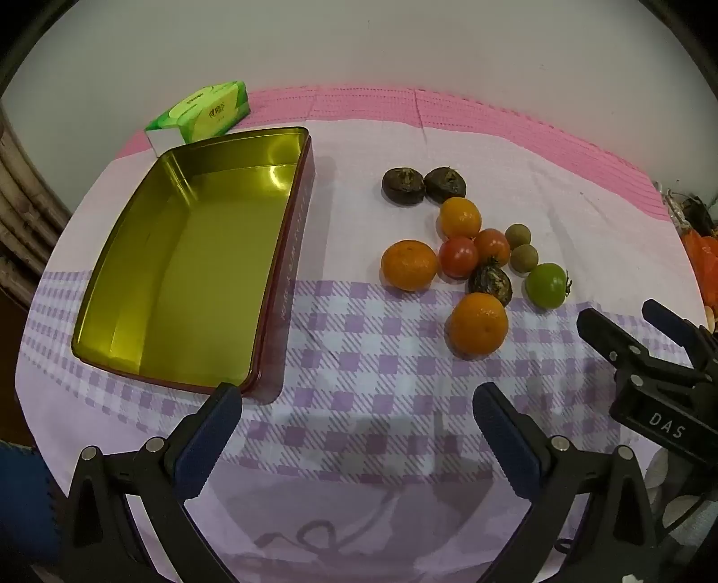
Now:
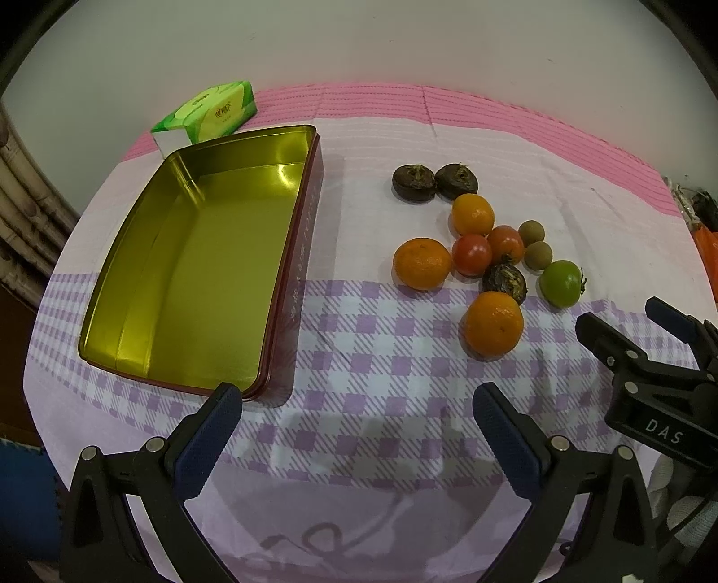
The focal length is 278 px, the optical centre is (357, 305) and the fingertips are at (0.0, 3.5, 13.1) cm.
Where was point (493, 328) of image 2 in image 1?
[478, 328]
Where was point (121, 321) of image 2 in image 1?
[114, 319]
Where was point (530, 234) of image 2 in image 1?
[516, 237]
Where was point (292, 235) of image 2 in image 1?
[283, 236]
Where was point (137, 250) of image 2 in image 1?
[130, 248]
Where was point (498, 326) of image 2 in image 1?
[483, 326]
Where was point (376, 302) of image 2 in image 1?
[364, 302]
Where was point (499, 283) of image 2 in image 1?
[485, 285]
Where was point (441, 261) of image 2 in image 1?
[428, 263]
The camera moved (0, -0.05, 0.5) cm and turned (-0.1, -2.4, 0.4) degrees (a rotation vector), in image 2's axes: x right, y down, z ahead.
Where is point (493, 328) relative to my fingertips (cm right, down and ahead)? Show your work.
In image 1: (478, 328)
Lens distortion: small
Without the rotation = (478, 328) rotated by (0.1, 2.4, -0.4) degrees = (492, 327)
Parallax in x = 492 - 493 = -1 px, too small to triangulate
Depth by eye ≈ 15.0 cm
Right of the camera ≈ 8.1 cm
Down from the camera ≈ 1.3 cm
Offset = (right, down, depth) - fingertips = (8.1, 1.3, 15.0) - (0.0, 3.5, 13.1) = (8.1, -2.2, 1.9) cm
Between the fingers? no
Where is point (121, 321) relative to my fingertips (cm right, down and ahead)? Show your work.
In image 1: (114, 319)
Lens distortion: too large to triangulate
Depth by eye ≈ 18.1 cm
Right of the camera ≈ -21.1 cm
Down from the camera ≈ 1.4 cm
Offset = (right, down, depth) - fingertips = (-21.1, 1.4, 18.1) - (0.0, 3.5, 13.1) = (-21.1, -2.1, 5.0) cm
Between the fingers? no
